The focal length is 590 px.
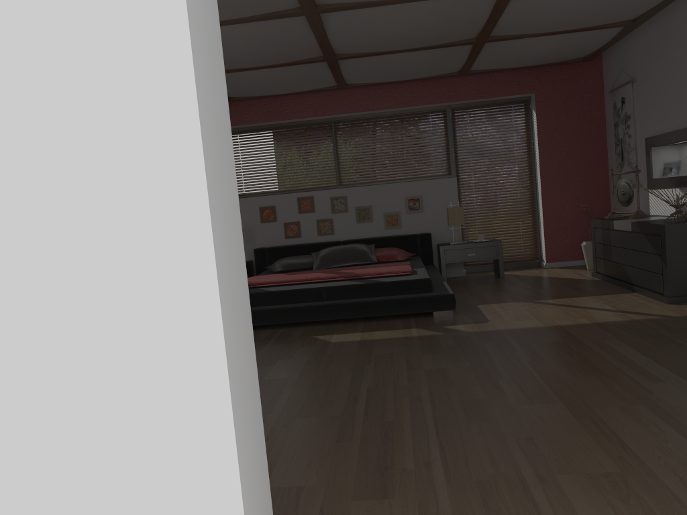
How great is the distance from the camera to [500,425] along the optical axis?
8.13 ft

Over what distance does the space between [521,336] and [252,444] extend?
313cm

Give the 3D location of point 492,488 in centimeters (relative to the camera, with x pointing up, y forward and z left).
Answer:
(-76, 195, -49)

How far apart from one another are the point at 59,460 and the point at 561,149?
23.0ft

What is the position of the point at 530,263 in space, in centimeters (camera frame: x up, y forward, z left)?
(-8, 747, -235)

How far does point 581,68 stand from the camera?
23.0ft

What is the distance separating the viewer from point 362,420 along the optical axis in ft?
8.80

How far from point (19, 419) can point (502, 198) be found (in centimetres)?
691

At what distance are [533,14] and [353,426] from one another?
12.1ft

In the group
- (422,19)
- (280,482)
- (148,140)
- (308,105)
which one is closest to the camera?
(148,140)

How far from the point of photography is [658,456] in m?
2.06

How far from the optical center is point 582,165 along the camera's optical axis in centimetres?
711

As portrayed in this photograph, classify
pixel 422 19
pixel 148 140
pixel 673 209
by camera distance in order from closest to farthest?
pixel 148 140, pixel 422 19, pixel 673 209

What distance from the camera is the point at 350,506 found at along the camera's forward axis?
6.31 ft

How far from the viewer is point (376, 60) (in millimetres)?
5796

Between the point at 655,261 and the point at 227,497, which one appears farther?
the point at 655,261

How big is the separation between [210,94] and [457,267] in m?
6.40

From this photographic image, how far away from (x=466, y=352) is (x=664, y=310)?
5.65 ft

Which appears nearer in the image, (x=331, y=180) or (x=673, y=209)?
(x=673, y=209)

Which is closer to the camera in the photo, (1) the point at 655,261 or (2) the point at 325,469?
(2) the point at 325,469

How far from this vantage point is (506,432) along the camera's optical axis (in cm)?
240

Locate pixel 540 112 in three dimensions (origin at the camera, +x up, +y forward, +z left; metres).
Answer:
(1.72, 7.09, -2.35)

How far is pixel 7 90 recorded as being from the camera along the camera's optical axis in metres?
1.02
